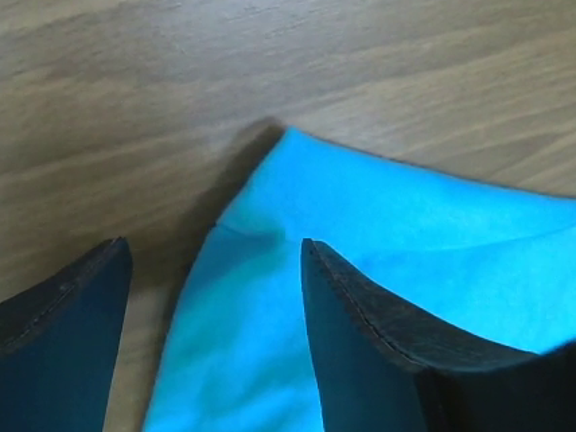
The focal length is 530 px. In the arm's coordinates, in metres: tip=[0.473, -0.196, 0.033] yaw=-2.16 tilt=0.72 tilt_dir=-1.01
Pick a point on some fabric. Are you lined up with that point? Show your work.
Fabric: at (534, 272)
Spot straight below the gripper: (202, 236)
Offset right in the picture ≈ 0.136 m
Offset up in the picture ≈ -0.031 m
Picture right, in the arm's axes = (cos(yaw), sin(yaw)) = (cos(-2.16), sin(-2.16)) = (-0.556, -0.831)
Picture up, in the arm's axes = (-sin(yaw), cos(yaw)) = (0.831, -0.556)
Move = offset right × picture right + offset up × picture up = 0.136 × (-0.556, -0.831) + (-0.031) × (0.831, -0.556) = (-0.101, -0.096) m
New position = tip + move = (0.473, -0.196) + (-0.101, -0.096) = (0.372, -0.292) m
Distance to move = √((-0.101)² + (-0.096)²) = 0.139 m
Lined up (within 0.02 m)? 0.139 ≥ 0.02, so no
